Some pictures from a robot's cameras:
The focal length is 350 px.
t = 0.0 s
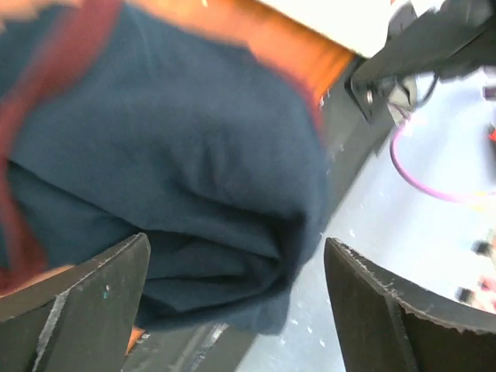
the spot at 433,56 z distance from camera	23.2 centimeters
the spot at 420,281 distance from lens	56.8 centimeters
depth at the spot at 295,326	39.5 centimeters
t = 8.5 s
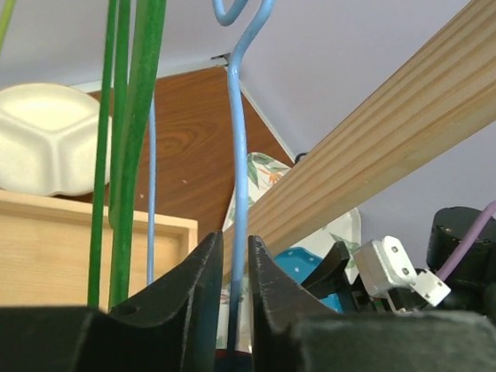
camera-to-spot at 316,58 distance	72.8 centimeters
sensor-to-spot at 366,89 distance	67.3 centimeters
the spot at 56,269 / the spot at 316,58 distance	61.5 centimeters
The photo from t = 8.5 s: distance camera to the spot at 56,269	47.7 centimeters
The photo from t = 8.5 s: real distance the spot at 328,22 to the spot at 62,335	75.3 centimeters
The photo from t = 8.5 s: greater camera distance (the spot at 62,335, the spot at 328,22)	The spot at 328,22
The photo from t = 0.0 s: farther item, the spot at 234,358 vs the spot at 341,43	The spot at 341,43
